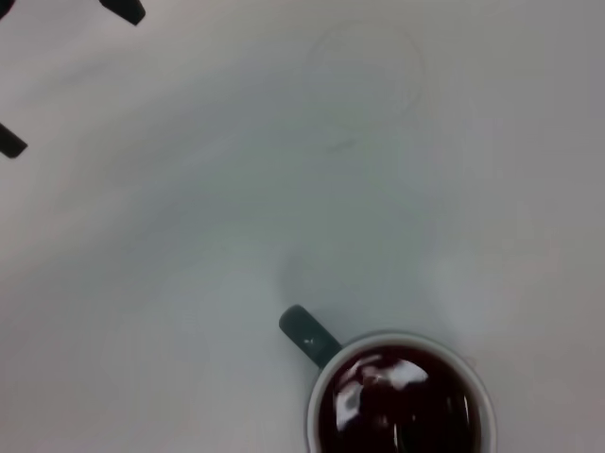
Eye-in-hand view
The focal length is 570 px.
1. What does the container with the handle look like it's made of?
It looks like it's made of glazed ceramic.
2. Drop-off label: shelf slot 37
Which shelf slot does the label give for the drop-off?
The label gives shelf slot 37.
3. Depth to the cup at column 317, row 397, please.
0.254 m.
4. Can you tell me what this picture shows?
A mug of dark liquid with a dark green handle sits on a pale, smooth surface, with dark gripper tips poking in at the upper left.
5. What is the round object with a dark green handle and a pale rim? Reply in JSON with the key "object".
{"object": "mug"}
